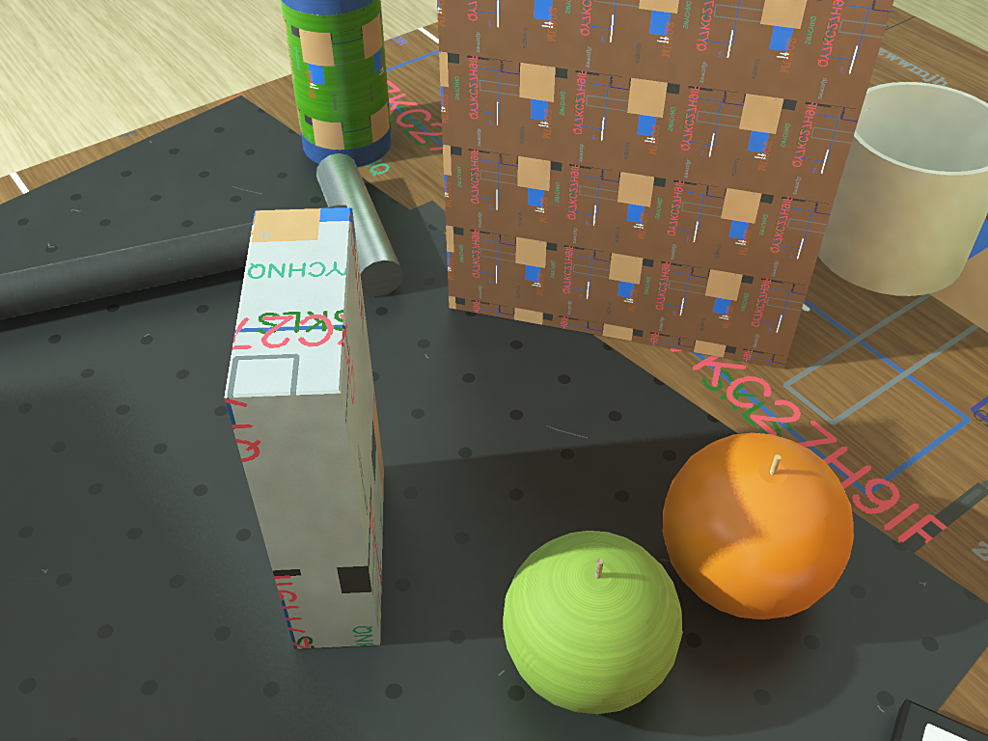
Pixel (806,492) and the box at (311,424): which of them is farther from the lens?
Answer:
pixel (806,492)
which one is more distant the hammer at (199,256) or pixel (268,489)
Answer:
hammer at (199,256)
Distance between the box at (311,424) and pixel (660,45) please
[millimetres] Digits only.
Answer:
234
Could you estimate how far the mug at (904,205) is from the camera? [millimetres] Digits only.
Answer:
568
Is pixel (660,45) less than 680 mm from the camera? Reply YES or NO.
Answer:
YES
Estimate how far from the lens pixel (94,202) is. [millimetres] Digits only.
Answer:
671
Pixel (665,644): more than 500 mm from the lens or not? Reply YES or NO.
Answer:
NO
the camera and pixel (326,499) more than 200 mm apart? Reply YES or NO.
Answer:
YES
